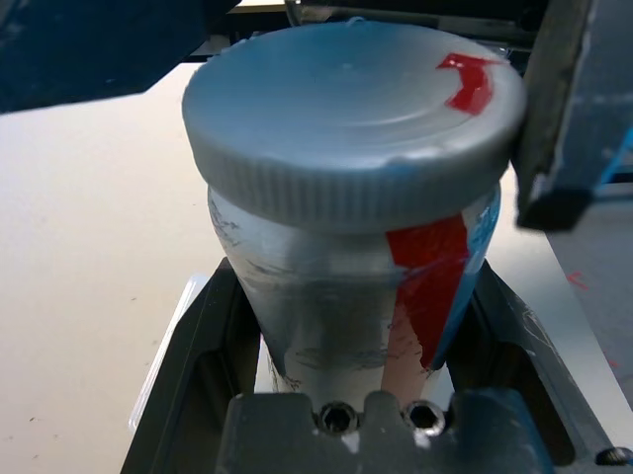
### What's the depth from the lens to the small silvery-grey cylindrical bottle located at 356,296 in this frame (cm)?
about 6.7 centimeters

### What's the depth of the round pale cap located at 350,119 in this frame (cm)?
about 5.7 centimeters

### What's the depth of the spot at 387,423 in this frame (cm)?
about 5.9 centimeters

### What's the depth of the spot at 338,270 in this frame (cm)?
about 6.4 centimeters

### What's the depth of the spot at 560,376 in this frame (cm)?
about 7.1 centimeters

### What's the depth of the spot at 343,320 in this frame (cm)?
about 7.3 centimeters

